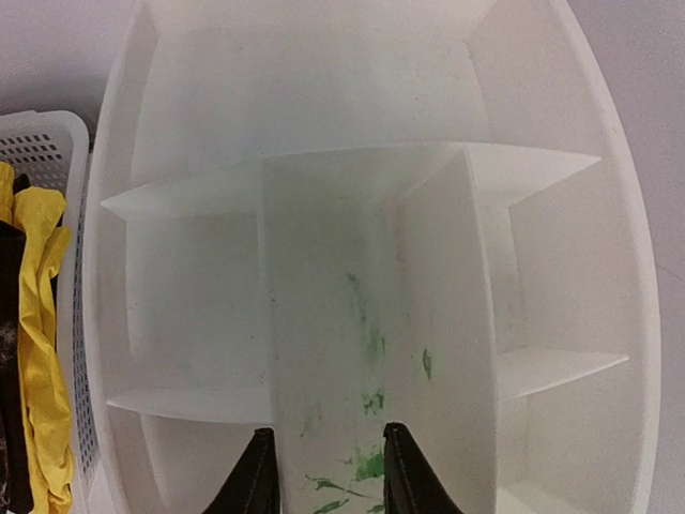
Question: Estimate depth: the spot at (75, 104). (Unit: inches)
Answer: Its depth is about 10.7 inches.

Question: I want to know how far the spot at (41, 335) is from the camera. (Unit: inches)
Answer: The camera is 6.8 inches from the spot at (41, 335).

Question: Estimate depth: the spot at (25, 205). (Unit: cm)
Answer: About 17.9 centimeters from the camera.

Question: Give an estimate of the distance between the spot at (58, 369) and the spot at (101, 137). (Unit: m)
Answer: Around 0.158 meters, point to point.

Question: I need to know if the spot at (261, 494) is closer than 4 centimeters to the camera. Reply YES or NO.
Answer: NO.

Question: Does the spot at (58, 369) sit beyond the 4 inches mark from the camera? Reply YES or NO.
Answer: YES.

